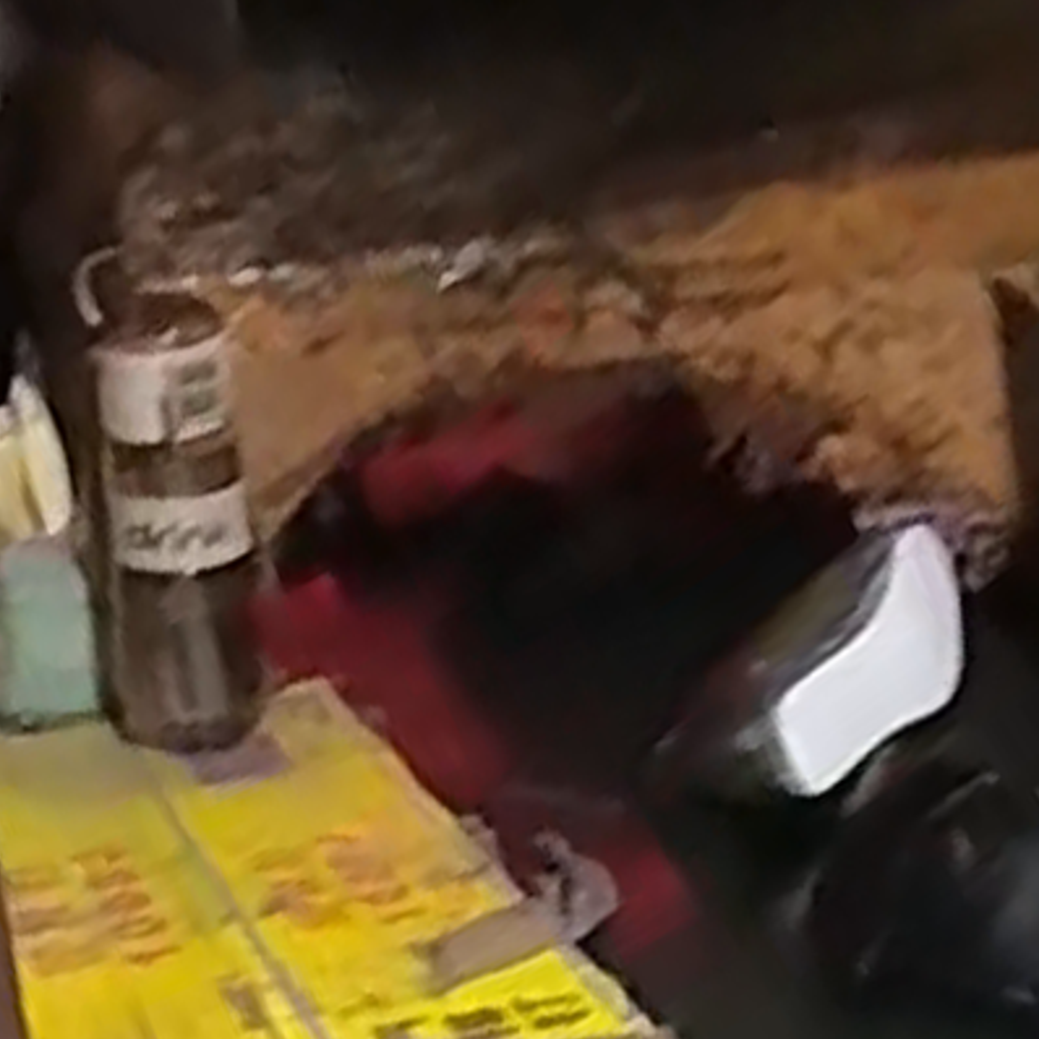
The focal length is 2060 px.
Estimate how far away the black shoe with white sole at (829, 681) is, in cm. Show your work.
Opposite edges: (665, 783), (949, 549)
True span ≈ 19.1 cm
Span in the image = √((949 - 665)² + (783 - 549)²) = 368 px
Distance from the camera = focal length × true span / span in the image = 2060 × 19.1 / 368 = 106.9 cm
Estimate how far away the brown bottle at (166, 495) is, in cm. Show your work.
Opposite edges: (163, 288), (192, 757)
True span ≈ 24.4 cm
Span in the image = √((192 - 163)² + (757 - 288)²) = 470 px
Distance from the camera = focal length × true span / span in the image = 2060 × 24.4 / 470 = 106.9 cm
